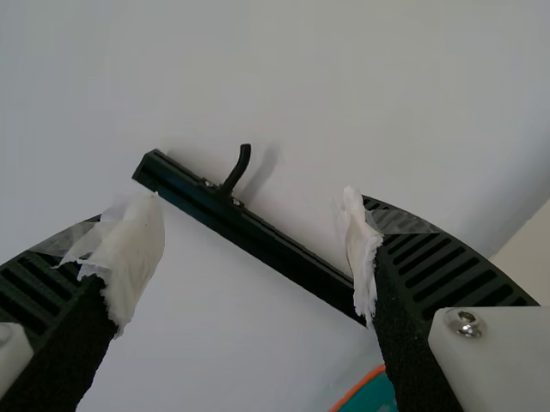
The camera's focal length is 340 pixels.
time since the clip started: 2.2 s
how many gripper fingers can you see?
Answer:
there are two gripper fingers.
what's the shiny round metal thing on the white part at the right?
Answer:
it's the head of a screw or bolt.
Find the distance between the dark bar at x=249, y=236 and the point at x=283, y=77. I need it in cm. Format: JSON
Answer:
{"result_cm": 22.2}
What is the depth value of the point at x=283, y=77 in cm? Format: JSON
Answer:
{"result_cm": 45.4}
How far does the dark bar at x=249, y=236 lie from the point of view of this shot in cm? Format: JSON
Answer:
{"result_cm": 46.8}
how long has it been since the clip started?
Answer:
2.2 s
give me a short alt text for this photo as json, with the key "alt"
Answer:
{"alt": "a long black bar with a curved prong against a pale surface, seen from a gripper"}
